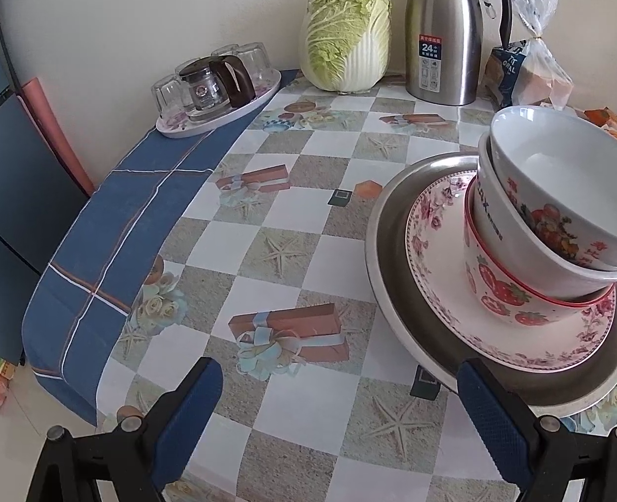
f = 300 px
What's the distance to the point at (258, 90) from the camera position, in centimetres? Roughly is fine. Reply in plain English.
The point at (258, 90) lies at roughly 53 centimetres from the camera.

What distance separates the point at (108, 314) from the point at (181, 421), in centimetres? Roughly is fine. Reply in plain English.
The point at (181, 421) lies at a distance from the point at (108, 314) of about 29 centimetres.

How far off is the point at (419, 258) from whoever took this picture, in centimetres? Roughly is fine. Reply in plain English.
The z-distance from the camera to the point at (419, 258) is 20 centimetres.

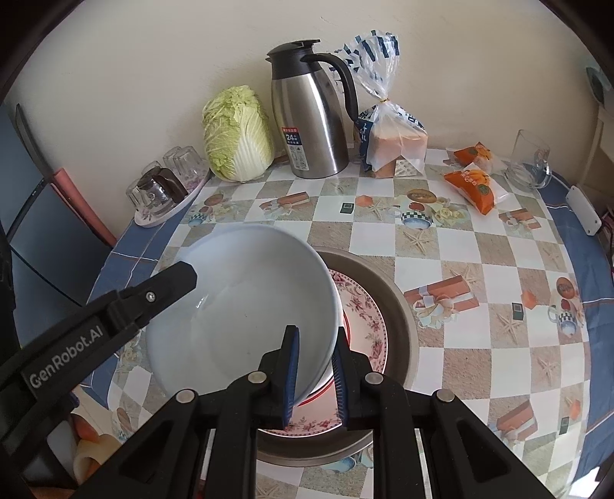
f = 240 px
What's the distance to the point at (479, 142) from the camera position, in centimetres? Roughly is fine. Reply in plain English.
The point at (479, 142) lies at roughly 38 centimetres from the camera.

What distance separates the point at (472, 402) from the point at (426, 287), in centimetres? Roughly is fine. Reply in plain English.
The point at (426, 287) lies at a distance from the point at (472, 402) of about 16 centimetres.

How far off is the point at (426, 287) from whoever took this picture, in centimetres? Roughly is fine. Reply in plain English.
The z-distance from the camera to the point at (426, 287) is 28 centimetres.

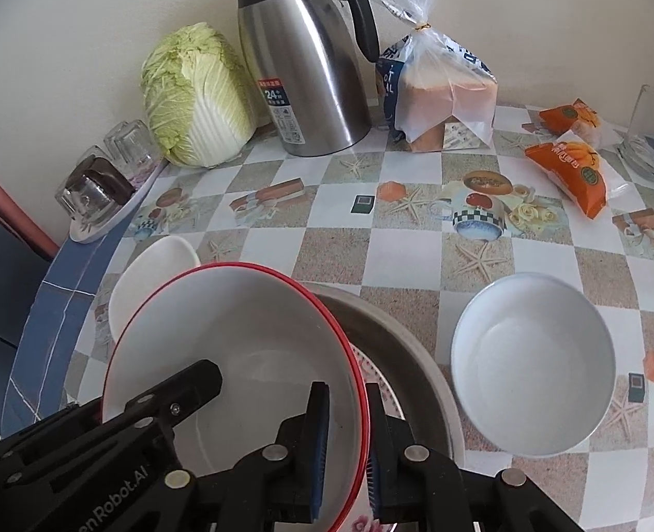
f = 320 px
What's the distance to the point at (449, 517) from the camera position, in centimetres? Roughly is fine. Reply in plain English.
The point at (449, 517) lies at roughly 5 centimetres from the camera.

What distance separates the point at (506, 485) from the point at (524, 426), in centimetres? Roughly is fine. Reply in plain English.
The point at (524, 426) lies at a distance from the point at (506, 485) of about 15 centimetres.

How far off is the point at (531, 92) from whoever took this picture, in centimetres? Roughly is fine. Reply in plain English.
The z-distance from the camera to the point at (531, 92) is 35 centimetres.

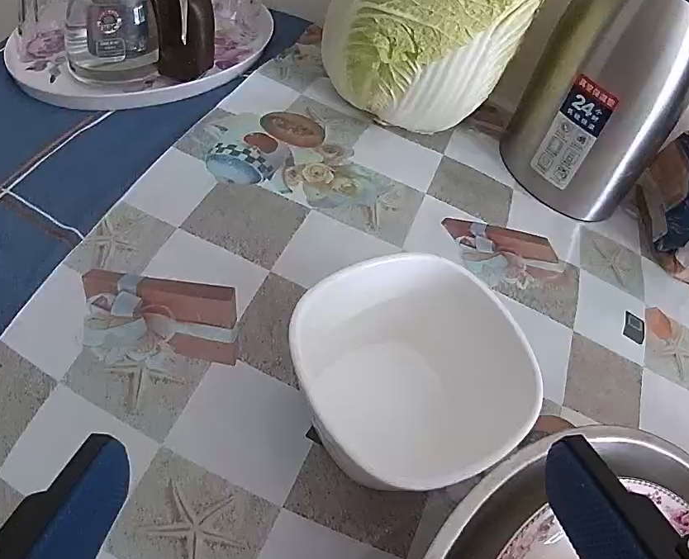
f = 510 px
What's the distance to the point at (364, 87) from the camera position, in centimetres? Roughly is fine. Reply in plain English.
The point at (364, 87) lies at roughly 37 centimetres from the camera.

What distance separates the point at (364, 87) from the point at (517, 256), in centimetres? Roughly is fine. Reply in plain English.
The point at (517, 256) lies at a distance from the point at (364, 87) of about 17 centimetres.

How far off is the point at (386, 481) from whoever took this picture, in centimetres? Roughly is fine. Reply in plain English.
The z-distance from the camera to the point at (386, 481) is 18 centimetres.

